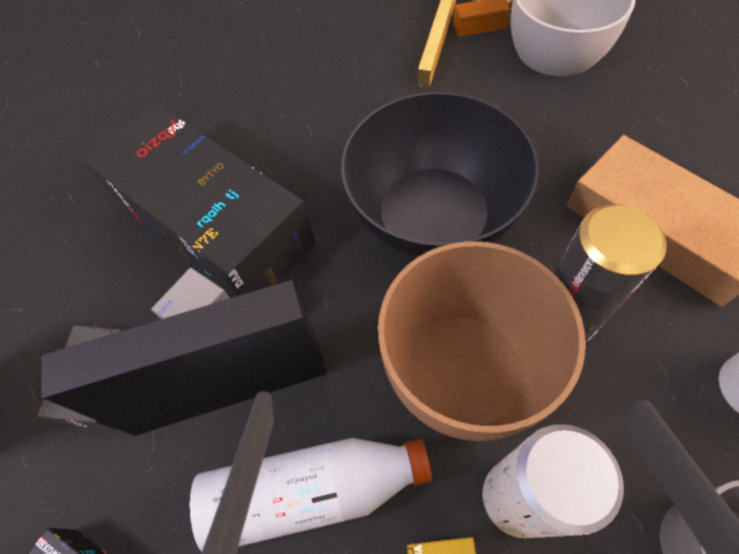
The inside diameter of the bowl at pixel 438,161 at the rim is 16.0 centimetres.
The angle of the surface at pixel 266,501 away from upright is 78 deg.
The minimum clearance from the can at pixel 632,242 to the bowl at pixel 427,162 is 4.6 centimetres.
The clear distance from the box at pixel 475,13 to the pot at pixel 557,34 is 0.8 centimetres.
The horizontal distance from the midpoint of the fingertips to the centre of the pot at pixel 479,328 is 11.2 centimetres.
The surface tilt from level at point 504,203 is 59 deg.
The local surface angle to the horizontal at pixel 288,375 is 90 deg.
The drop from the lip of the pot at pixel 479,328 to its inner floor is 9.1 centimetres.
